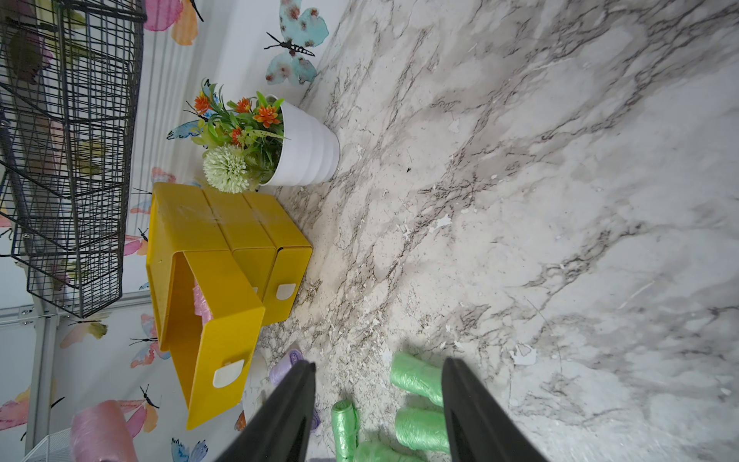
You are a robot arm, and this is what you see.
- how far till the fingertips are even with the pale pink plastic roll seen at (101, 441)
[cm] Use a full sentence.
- Moving straight along its axis, the tool tip reaches the level of the pale pink plastic roll seen at (101, 441) after 8.1 cm.
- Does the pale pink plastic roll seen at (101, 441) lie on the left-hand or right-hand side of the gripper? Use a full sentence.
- Aligning the TCP with the pale pink plastic roll seen at (101, 441) requires a shift to the left.
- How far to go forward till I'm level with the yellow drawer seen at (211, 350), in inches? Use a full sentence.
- The forward distance from the fingertips along the approach axis to the yellow drawer seen at (211, 350) is 5.9 in.
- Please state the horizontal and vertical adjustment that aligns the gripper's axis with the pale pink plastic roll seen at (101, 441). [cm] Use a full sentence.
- Aligning the claw with the pale pink plastic roll seen at (101, 441) in the end effector's frame takes 27.7 cm to the left and 21.0 cm down.
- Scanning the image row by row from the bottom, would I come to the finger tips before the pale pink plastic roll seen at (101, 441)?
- No.
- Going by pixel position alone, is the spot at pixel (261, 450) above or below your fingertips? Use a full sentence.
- In the picture, the spot at pixel (261, 450) is below the fingertips.
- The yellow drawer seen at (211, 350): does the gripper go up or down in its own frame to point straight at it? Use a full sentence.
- To aim directly at the yellow drawer seen at (211, 350), the end effector must shift, in its own frame, down.
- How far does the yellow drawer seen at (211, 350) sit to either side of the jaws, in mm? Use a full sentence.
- The side-to-side move that centers the gripper on the yellow drawer seen at (211, 350) is 191 mm to the left.
